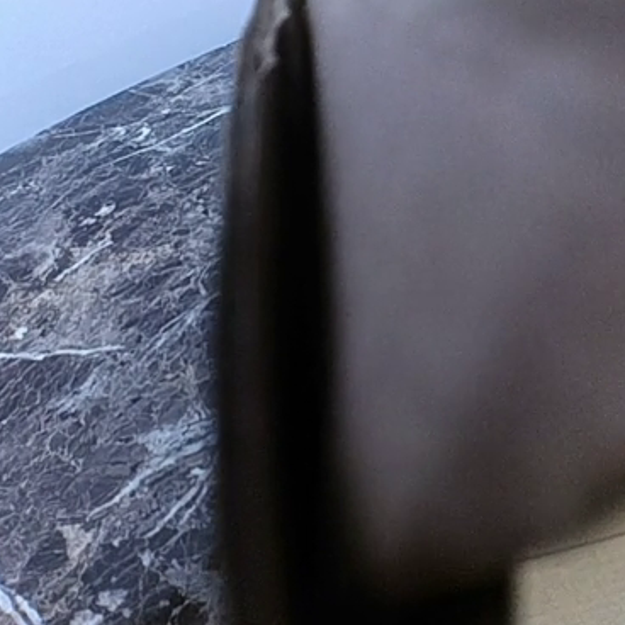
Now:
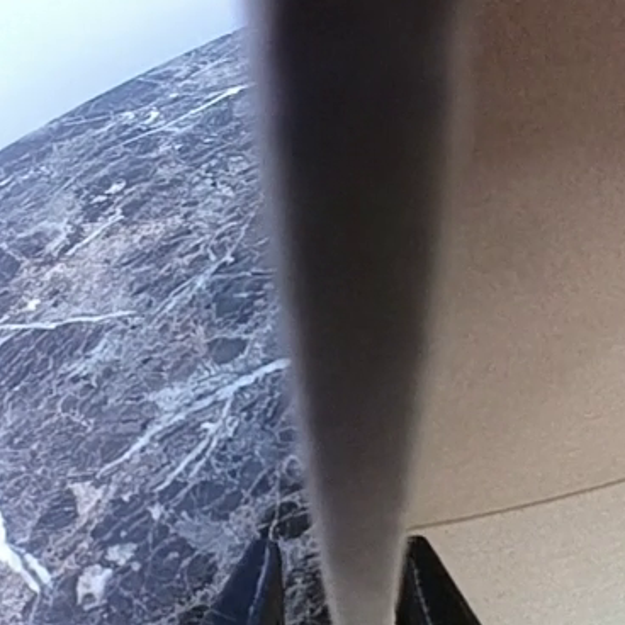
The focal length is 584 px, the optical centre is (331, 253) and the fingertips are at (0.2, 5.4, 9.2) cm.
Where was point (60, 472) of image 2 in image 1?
[49, 513]
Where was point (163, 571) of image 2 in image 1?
[154, 619]
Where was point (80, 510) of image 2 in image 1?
[70, 553]
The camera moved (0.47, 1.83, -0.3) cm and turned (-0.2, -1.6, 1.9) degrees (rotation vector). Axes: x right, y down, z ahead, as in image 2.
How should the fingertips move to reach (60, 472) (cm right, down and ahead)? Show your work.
Same point in image 1: (49, 513)
Lens distortion: too large to triangulate
Depth ≈ 19.7 cm
Right of the camera ≈ -10.4 cm
Down from the camera ≈ 8.4 cm
Offset = (right, down, depth) - fingertips = (-10.4, 8.4, 19.7) - (0.2, 5.4, 9.2) = (-10.6, 3.0, 10.5) cm
Would the fingertips close on that exact spot? no
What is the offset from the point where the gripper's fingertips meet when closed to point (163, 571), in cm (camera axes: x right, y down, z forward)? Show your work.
Same point in image 1: (154, 619)
Lens distortion: too large to triangulate
Depth ≈ 16.6 cm
Right of the camera ≈ -5.5 cm
Down from the camera ≈ 10.4 cm
Offset = (right, down, depth) - fingertips = (-5.5, 10.4, 16.6) - (0.2, 5.4, 9.2) = (-5.7, 5.0, 7.4) cm
Would the fingertips close on that exact spot? no
